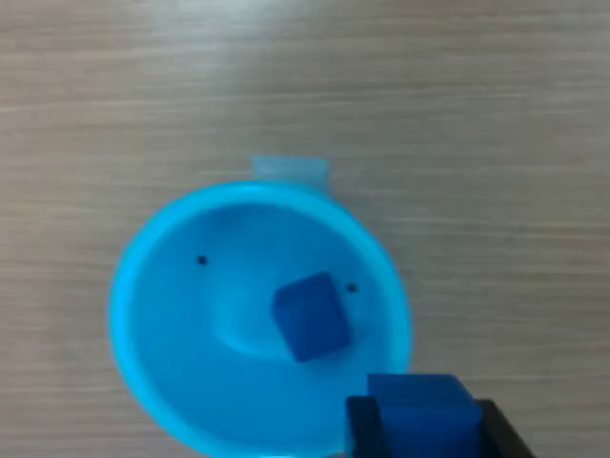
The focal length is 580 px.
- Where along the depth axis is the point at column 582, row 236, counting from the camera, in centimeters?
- 25.3 centimeters
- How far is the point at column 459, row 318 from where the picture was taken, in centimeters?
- 26.5 centimeters
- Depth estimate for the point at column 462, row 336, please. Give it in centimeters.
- 26.7 centimeters
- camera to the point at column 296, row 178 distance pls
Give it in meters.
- 0.254 meters
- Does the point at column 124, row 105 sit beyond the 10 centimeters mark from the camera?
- yep
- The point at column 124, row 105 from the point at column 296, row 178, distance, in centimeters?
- 8.0 centimeters
